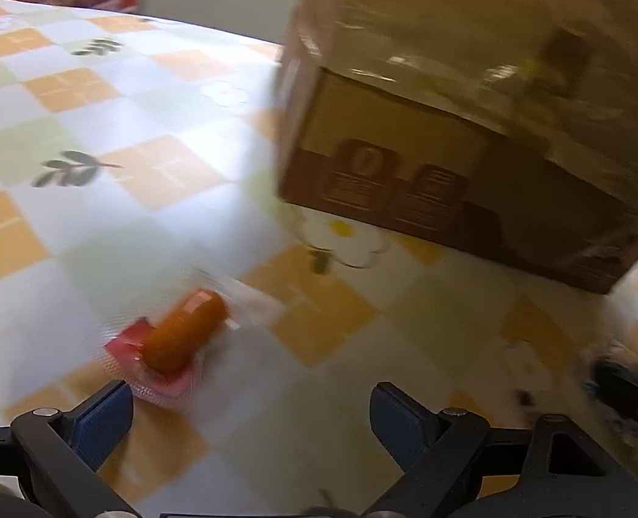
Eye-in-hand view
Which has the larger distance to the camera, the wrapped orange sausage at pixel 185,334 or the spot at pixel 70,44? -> the spot at pixel 70,44
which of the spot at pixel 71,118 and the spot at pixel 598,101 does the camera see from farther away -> The spot at pixel 71,118.
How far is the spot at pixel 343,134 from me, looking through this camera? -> I'd say 8.8 inches.
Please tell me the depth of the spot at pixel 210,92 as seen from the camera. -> Roughly 12.5 inches from the viewpoint.
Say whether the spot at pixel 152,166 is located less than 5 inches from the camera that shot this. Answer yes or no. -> no
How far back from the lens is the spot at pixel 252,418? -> Maybe 6.5 inches.
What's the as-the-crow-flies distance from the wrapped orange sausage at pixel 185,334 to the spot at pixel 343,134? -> Looks like 5.0 inches.
